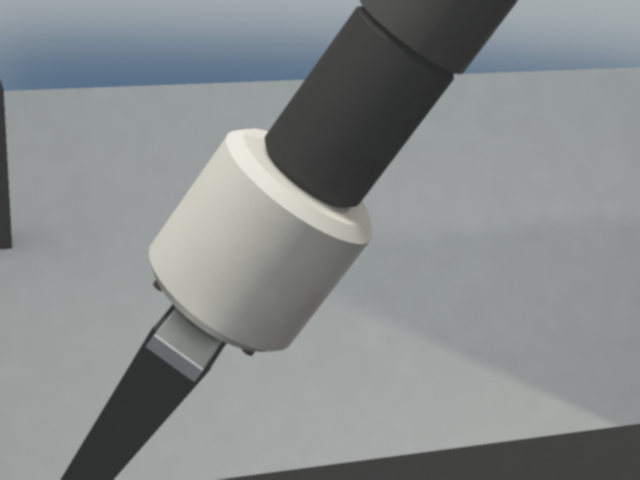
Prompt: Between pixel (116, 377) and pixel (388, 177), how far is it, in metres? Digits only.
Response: 1.54

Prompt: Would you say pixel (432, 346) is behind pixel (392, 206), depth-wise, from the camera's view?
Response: No

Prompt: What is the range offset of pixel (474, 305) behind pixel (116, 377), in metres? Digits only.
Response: 0.42

